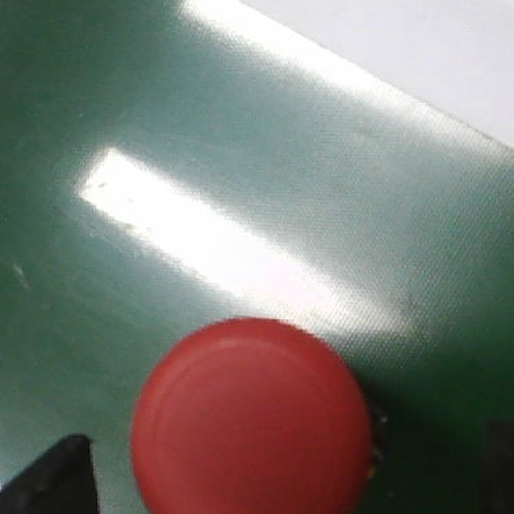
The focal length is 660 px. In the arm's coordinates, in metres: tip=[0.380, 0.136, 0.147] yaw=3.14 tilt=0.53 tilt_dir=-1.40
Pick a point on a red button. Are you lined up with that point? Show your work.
Red button: pixel (253, 436)
Spot straight below the gripper: (300, 481)
Error right in the image: about -0.005 m
Error up in the image: about 0.008 m
Image right, in the arm's axes = (cos(yaw), sin(yaw)) = (cos(3.14), sin(3.14)) = (-1.000, 0.002)
Image up, in the arm's axes = (-sin(yaw), cos(yaw)) = (-0.002, -1.000)
Move = error right * image right + error up * image up = -0.005 * (-1.000, 0.002) + 0.008 * (-0.002, -1.000) = (0.005, -0.008) m
Target = tip + move = (0.380, 0.136) + (0.005, -0.008) = (0.385, 0.128) m
Length of the move = sqrt(0.005^2 + (-0.008)^2) = 0.009 m
Lined up (within 0.02 m)? 0.009 < 0.02, so yes
